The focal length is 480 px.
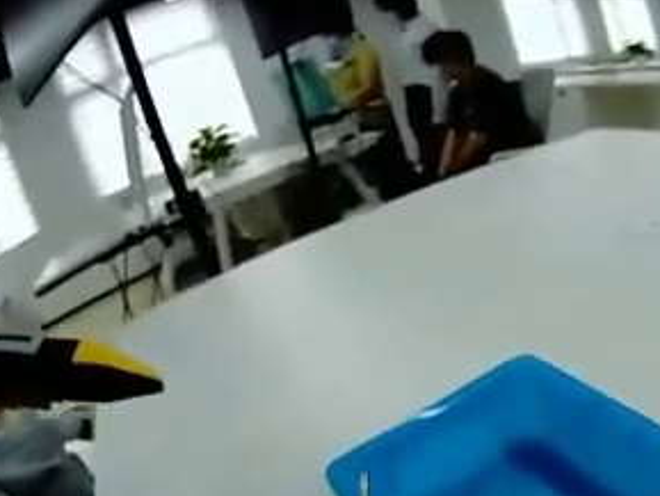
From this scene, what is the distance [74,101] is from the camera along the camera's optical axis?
137.40 inches

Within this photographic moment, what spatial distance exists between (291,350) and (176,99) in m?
3.811

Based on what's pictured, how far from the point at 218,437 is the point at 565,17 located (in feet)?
18.195

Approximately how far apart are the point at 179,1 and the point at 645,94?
370.2 centimetres

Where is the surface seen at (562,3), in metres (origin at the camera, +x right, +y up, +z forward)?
(2.440, 2.783, 4.382)

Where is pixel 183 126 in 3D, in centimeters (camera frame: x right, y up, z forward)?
(-120.7, 103.0, 382.7)

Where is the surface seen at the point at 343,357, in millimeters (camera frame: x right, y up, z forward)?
(11, -91, 396)

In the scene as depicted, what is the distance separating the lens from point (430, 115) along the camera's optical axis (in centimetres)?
238.1

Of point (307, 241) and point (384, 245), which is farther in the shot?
point (307, 241)

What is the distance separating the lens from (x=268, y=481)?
27.7 centimetres

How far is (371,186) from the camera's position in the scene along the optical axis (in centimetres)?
237.3

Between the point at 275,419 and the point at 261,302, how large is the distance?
0.245m

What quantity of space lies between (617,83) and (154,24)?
3.522 meters

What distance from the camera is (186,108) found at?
150.20 inches

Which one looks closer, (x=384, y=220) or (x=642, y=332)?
(x=642, y=332)

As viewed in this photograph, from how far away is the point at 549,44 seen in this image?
4.383 metres

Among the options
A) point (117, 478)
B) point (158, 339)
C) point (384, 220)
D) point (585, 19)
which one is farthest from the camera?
point (585, 19)

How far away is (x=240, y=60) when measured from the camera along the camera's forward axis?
3.928 m

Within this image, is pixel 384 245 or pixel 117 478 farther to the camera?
pixel 384 245

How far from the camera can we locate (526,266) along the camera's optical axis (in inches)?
17.71

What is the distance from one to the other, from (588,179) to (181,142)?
363.8 cm

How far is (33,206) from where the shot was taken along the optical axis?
3467 millimetres

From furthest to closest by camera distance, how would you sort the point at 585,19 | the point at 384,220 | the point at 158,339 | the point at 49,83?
the point at 585,19
the point at 49,83
the point at 384,220
the point at 158,339
